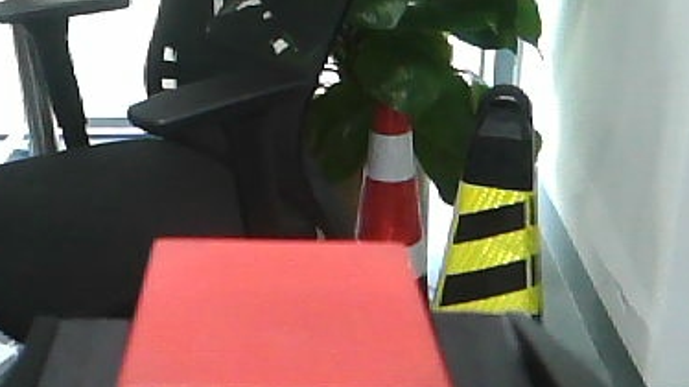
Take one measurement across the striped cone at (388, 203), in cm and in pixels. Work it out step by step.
Physical size ≈ 10.4 cm
Opposite edges: (360, 206), (419, 200)
Size in pixels = sqrt((419 - 360)^2 + (206 - 200)^2) = 59 px
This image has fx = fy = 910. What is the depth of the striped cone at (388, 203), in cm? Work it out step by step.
Distance from the camera = focal length * physical size / size in pixels = 910 * 10.4 / 59 = 160.4 cm
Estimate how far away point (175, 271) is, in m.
0.10
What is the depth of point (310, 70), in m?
1.13
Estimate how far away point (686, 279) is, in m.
1.31
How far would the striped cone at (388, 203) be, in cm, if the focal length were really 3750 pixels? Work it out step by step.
Distance from the camera = focal length * physical size / size in pixels = 3750 * 10.4 / 59 = 661.0 cm
